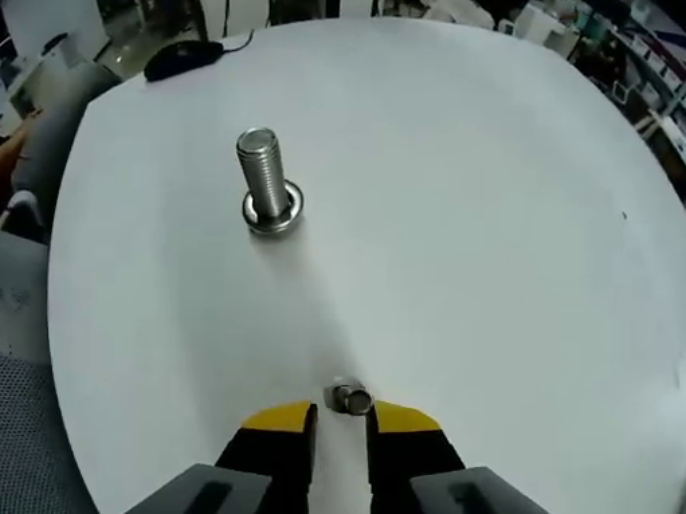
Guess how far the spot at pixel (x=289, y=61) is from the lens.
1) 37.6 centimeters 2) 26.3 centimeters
2) 26.3 centimeters
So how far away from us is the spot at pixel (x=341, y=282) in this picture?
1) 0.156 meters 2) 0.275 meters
1) 0.156 meters
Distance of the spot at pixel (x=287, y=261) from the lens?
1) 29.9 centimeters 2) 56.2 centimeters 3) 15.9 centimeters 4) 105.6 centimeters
3) 15.9 centimeters
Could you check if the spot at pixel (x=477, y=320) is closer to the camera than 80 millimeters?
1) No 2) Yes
1) No
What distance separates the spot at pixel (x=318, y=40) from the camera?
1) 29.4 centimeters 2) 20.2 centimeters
1) 29.4 centimeters
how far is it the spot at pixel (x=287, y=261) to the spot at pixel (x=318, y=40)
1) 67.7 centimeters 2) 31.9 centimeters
2) 31.9 centimeters
